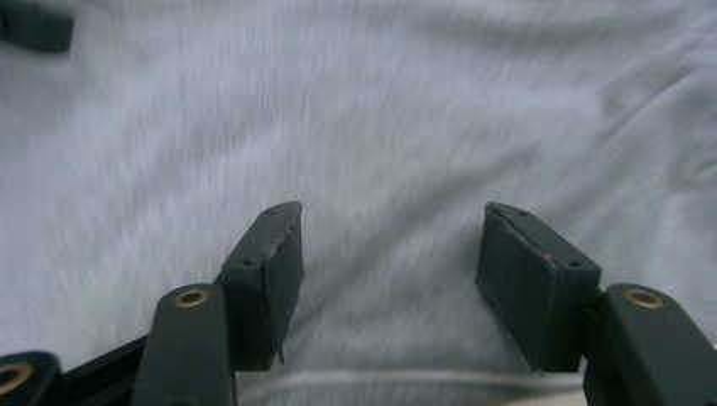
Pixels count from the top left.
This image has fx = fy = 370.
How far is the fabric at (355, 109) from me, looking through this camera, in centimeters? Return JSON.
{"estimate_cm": 16.1}
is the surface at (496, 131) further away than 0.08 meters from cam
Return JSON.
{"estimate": true}
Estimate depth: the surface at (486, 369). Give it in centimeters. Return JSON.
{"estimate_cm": 10.9}
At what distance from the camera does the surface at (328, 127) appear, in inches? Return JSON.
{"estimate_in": 6.2}
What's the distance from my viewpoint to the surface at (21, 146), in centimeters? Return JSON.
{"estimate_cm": 16.2}
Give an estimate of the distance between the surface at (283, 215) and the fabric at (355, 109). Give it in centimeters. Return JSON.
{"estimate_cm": 8.4}
